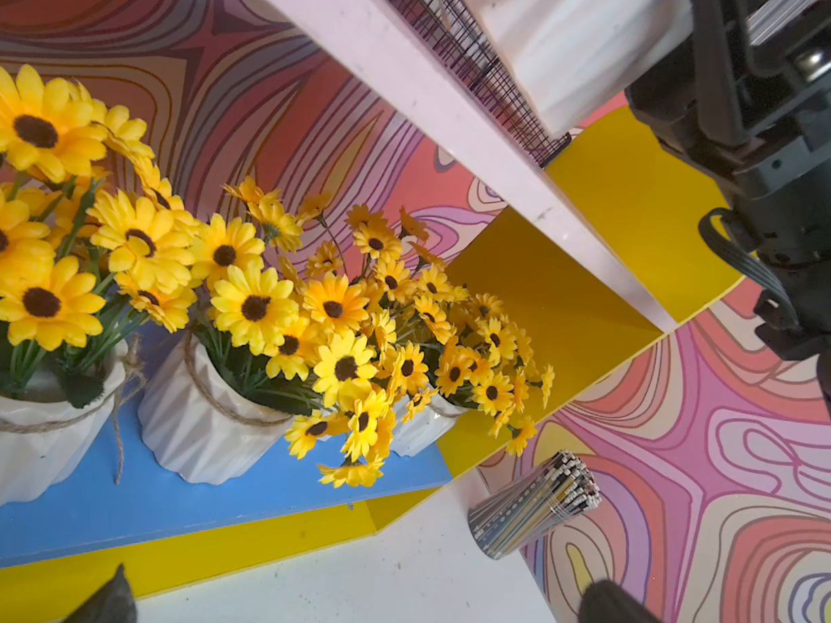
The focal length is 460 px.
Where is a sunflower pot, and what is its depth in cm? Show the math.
Position in the image: (209, 433)
Edge pixels: (151, 378), (254, 463)
Size in the image = √((254 − 151)² + (463 − 378)²) = 134 px
Actual size ≈ 8.3 cm
Depth = focal length × actual size / size in the image = 460 × 8.3 / 134 = 28.5 cm
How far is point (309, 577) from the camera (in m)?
0.483
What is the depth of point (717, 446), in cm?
68.2
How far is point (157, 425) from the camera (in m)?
0.283
